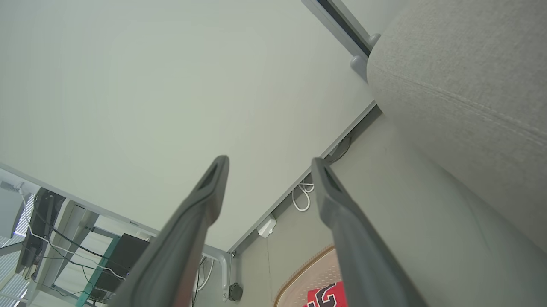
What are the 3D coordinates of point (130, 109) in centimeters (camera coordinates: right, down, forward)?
(-41.7, -12.4, 60.4)

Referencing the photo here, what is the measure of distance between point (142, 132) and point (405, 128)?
0.697 meters

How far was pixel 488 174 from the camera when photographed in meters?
0.203

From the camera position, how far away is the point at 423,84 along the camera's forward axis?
0.249 meters

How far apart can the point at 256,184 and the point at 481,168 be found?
26.14 inches

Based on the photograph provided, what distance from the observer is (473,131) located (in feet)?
0.636

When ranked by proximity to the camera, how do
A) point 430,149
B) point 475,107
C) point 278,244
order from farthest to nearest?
point 278,244
point 430,149
point 475,107

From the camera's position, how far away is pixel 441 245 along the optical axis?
16.43 inches

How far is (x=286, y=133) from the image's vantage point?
715mm

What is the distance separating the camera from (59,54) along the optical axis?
510 mm

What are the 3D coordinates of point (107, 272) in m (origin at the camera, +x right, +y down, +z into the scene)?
(-1.169, 0.859, 1.408)

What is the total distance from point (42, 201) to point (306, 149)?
0.998 meters

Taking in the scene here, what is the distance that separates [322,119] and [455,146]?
0.492 metres

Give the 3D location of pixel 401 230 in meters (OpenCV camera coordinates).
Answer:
(0.315, 0.194, 0.496)

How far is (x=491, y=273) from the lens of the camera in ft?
1.099

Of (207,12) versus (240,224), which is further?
(240,224)

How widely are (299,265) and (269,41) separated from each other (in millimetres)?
707

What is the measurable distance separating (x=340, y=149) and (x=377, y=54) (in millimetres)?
495

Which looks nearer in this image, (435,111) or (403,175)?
(435,111)

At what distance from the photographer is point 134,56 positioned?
54.3 cm

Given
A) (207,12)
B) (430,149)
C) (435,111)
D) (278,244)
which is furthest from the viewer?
(278,244)

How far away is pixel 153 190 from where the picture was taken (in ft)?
2.454

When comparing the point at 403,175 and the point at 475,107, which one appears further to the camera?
the point at 403,175
